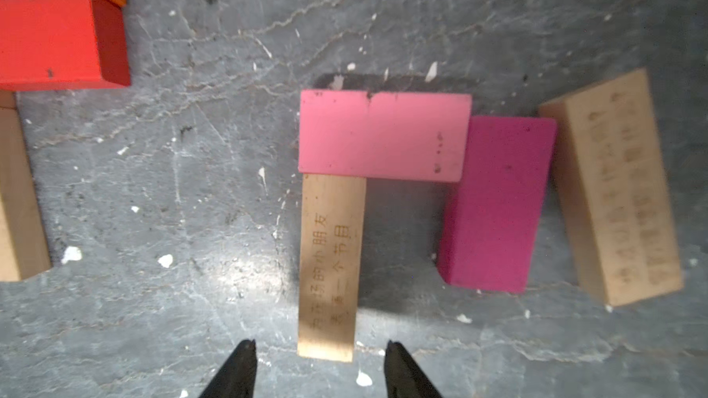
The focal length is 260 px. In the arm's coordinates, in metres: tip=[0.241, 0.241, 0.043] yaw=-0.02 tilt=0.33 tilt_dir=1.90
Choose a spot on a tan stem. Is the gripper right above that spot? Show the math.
Tan stem: at (327, 269)
Going straight down, the gripper lands at: (330, 324)
Offset right in the picture ≈ -0.001 m
Offset up in the picture ≈ 0.023 m
Picture right, in the arm's axes = (cos(yaw), sin(yaw)) = (cos(-0.02), sin(-0.02)) = (1.000, -0.020)
Picture up, in the arm's axes = (-sin(yaw), cos(yaw)) = (0.020, 1.000)
Move = offset right * picture right + offset up * picture up = -0.001 * (1.000, -0.020) + 0.023 * (0.020, 1.000) = (-0.001, 0.023) m
Goal = tip + move = (0.241, 0.241) + (-0.001, 0.023) = (0.240, 0.264) m
Length of the move = sqrt((-0.001)^2 + 0.023^2) = 0.023 m
Lined up (within 0.02 m)? 0.023 >= 0.02, so no
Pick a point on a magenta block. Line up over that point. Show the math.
Magenta block: at (495, 203)
Going straight down, the gripper lands at: (330, 324)
Offset right in the picture ≈ 0.060 m
Offset up in the picture ≈ 0.050 m
Picture right, in the arm's axes = (cos(yaw), sin(yaw)) = (cos(-0.02), sin(-0.02)) = (1.000, -0.020)
Picture up, in the arm's axes = (-sin(yaw), cos(yaw)) = (0.020, 1.000)
Move = offset right * picture right + offset up * picture up = 0.060 * (1.000, -0.020) + 0.050 * (0.020, 1.000) = (0.061, 0.049) m
Goal = tip + move = (0.241, 0.241) + (0.061, 0.049) = (0.302, 0.290) m
Length of the move = sqrt(0.061^2 + 0.049^2) = 0.078 m
Lined up already (within 0.02 m)? 0.078 >= 0.02, so no
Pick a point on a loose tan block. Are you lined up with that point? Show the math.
Loose tan block: at (615, 187)
Going straight down, the gripper lands at: (330, 324)
Offset right in the picture ≈ 0.100 m
Offset up in the picture ≈ 0.057 m
Picture right, in the arm's axes = (cos(yaw), sin(yaw)) = (cos(-0.02), sin(-0.02)) = (1.000, -0.020)
Picture up, in the arm's axes = (-sin(yaw), cos(yaw)) = (0.020, 1.000)
Move = offset right * picture right + offset up * picture up = 0.100 * (1.000, -0.020) + 0.057 * (0.020, 1.000) = (0.101, 0.055) m
Goal = tip + move = (0.241, 0.241) + (0.101, 0.055) = (0.342, 0.296) m
Length of the move = sqrt(0.101^2 + 0.055^2) = 0.115 m
Lined up (within 0.02 m)? 0.115 >= 0.02, so no
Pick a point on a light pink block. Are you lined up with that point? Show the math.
Light pink block: at (383, 136)
Going straight down, the gripper lands at: (330, 324)
Offset right in the picture ≈ 0.020 m
Offset up in the picture ≈ 0.072 m
Picture right, in the arm's axes = (cos(yaw), sin(yaw)) = (cos(-0.02), sin(-0.02)) = (1.000, -0.020)
Picture up, in the arm's axes = (-sin(yaw), cos(yaw)) = (0.020, 1.000)
Move = offset right * picture right + offset up * picture up = 0.020 * (1.000, -0.020) + 0.072 * (0.020, 1.000) = (0.021, 0.072) m
Goal = tip + move = (0.241, 0.241) + (0.021, 0.072) = (0.262, 0.313) m
Length of the move = sqrt(0.021^2 + 0.072^2) = 0.075 m
Lined up (within 0.02 m)? 0.075 >= 0.02, so no
